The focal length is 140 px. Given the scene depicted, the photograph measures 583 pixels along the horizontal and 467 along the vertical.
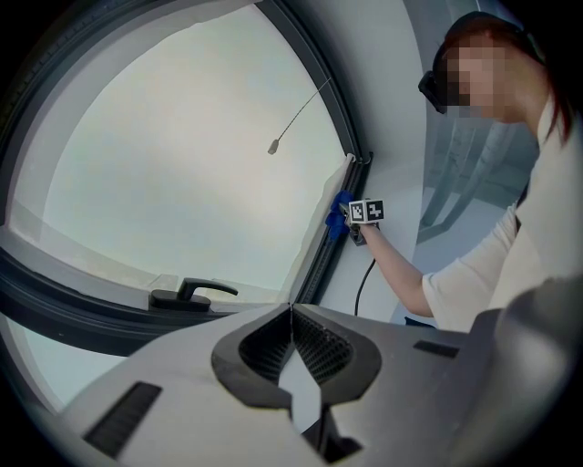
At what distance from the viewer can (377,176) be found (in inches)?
21.85

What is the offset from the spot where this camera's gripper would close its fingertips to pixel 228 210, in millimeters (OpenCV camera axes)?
(-133, -105, 155)

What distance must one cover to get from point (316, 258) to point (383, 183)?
1.487 feet

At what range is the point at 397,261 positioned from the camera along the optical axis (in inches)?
11.85

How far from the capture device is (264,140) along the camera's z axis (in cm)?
27.5

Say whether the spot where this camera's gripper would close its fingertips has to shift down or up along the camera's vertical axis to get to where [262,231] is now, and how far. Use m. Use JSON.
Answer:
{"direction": "up", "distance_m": 0.064}

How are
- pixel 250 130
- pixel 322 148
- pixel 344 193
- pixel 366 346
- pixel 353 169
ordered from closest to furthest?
pixel 366 346 < pixel 250 130 < pixel 322 148 < pixel 344 193 < pixel 353 169

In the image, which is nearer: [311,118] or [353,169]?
[311,118]

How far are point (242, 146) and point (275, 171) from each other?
4.03 inches

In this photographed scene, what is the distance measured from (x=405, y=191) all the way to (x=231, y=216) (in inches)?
25.53

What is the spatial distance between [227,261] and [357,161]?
656 mm

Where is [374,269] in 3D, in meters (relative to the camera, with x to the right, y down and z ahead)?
(0.304, 0.121, 0.436)

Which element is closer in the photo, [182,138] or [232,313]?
[182,138]

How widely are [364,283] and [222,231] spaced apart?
0.474 meters

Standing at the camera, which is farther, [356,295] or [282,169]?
[356,295]

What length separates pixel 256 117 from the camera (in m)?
0.241

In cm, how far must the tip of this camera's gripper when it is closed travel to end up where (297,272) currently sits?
41.5

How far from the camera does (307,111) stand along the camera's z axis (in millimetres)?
335

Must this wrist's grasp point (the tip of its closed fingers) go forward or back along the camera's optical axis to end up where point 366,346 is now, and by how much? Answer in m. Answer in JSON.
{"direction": "back", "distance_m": 0.062}

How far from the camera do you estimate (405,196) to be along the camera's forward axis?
1.478ft

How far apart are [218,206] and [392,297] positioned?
0.556 m

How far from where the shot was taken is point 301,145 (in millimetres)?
360

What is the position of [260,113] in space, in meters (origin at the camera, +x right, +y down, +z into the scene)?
(-0.065, -0.271, 0.243)

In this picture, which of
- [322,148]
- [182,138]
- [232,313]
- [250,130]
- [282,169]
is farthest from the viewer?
[322,148]

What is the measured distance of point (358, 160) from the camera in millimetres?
545

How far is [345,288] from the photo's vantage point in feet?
1.535

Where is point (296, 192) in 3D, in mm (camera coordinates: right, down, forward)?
(21, -128, 403)
